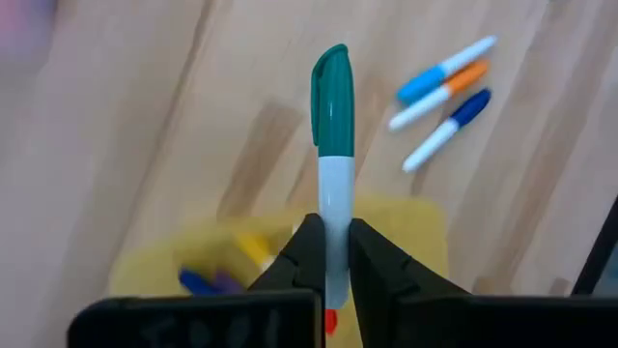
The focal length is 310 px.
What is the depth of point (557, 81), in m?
0.26
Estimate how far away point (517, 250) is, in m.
0.27
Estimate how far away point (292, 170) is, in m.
0.23
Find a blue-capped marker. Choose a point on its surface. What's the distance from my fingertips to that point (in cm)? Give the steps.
Where the fingertips would meet: at (340, 231), depth ≈ 11.0 cm
Blue-capped marker: at (475, 104), depth ≈ 23.7 cm
Forward = object depth − fingertip depth = 23.7 − 11.0 = 12.7 cm
Right of the fingertips ≈ 11.5 cm
Down from the fingertips ≈ -7.4 cm
Distance = √(forward² + right² + down²) = √(12.7² + 11.5² + (-7.4)²) = 18.7 cm
